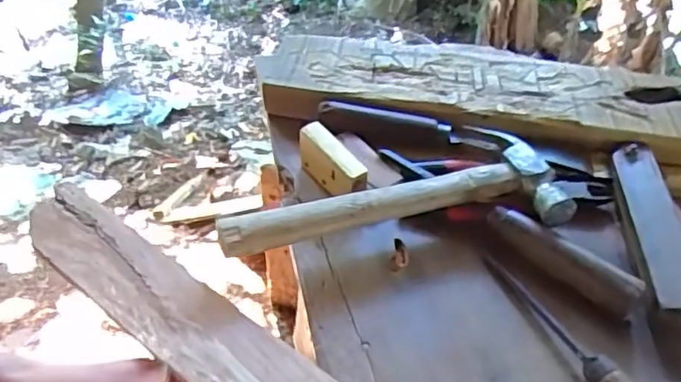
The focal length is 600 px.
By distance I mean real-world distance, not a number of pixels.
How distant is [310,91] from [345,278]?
21.3 centimetres

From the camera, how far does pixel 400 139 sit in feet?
1.91

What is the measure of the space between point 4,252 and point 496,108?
1554mm

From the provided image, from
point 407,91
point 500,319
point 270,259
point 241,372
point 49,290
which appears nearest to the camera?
point 241,372

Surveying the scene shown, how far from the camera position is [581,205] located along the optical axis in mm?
538

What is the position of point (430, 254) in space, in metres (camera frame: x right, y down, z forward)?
(0.076, 0.052, 0.506)

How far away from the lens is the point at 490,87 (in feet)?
2.02

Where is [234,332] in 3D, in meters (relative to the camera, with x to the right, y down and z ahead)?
(-0.076, 0.101, 0.435)

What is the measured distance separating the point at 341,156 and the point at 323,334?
0.15 metres

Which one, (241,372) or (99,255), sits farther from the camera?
(99,255)

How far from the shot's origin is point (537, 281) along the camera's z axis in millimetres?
481

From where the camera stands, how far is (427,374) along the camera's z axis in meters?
0.43

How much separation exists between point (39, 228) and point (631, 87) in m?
0.58

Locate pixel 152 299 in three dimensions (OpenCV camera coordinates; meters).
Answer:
(-0.140, 0.081, 0.451)

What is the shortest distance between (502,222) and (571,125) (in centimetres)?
15.4

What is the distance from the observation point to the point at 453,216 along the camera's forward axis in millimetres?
526

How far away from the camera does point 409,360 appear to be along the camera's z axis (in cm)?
43.6

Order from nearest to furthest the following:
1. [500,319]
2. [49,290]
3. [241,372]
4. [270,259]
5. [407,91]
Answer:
[241,372] < [500,319] < [407,91] < [270,259] < [49,290]

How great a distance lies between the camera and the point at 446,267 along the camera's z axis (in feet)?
1.63

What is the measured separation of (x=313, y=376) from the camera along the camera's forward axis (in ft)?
1.36

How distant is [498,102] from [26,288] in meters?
1.32

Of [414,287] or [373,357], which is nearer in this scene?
[373,357]
